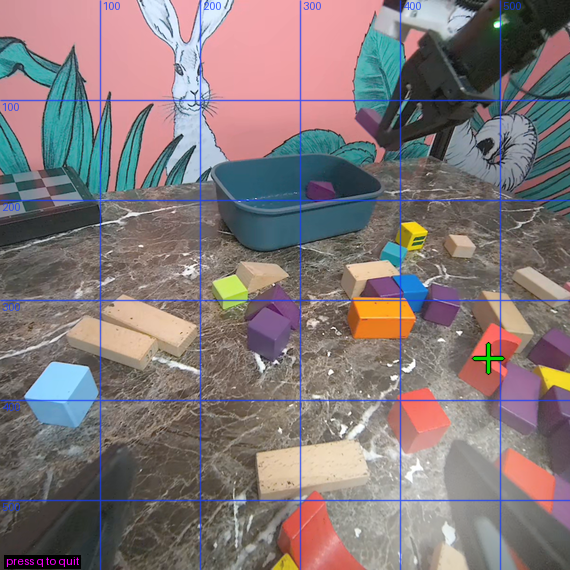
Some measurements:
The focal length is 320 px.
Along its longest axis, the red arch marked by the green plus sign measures 6 centimetres.
